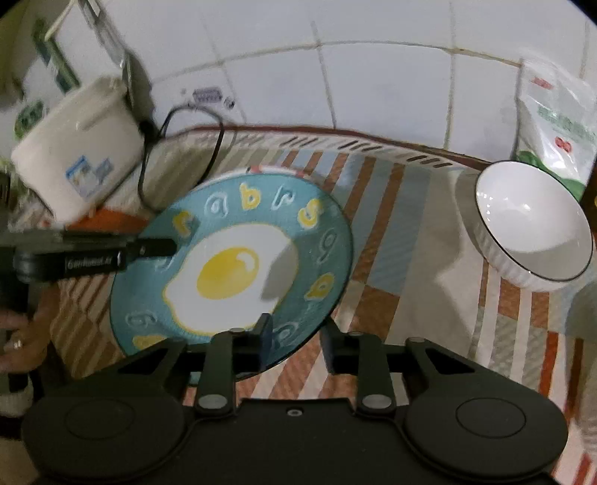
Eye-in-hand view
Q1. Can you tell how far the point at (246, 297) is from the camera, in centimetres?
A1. 22.9

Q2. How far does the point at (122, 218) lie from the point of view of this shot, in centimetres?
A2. 38.3

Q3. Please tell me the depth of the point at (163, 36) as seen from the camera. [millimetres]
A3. 297

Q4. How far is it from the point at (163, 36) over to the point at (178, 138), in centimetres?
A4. 21.3

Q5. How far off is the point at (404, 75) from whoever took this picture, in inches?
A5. 9.5

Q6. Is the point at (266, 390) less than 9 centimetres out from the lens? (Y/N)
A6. N

